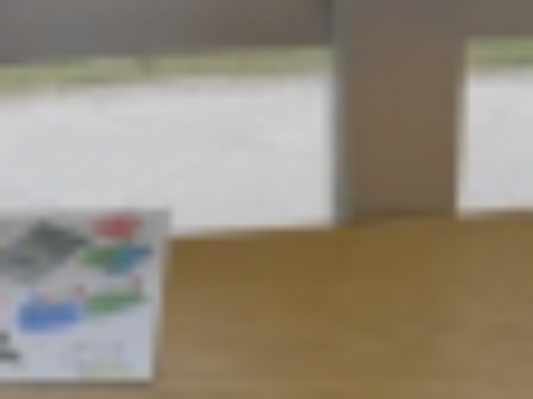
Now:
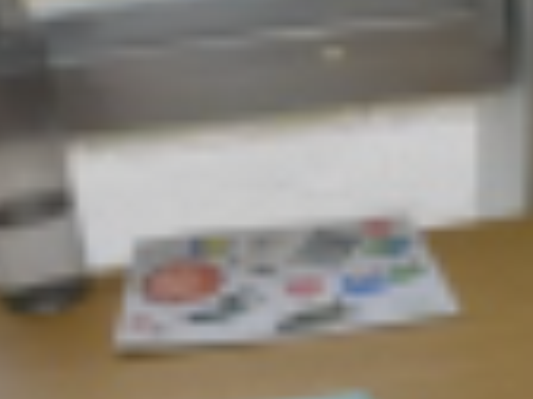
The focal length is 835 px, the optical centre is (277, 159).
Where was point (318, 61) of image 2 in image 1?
out of view
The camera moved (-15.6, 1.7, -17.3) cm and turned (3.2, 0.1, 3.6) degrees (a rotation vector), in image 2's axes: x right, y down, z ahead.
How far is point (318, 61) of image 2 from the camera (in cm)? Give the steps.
In image 1: out of view, so can't triangulate
Depth ≈ 61.7 cm
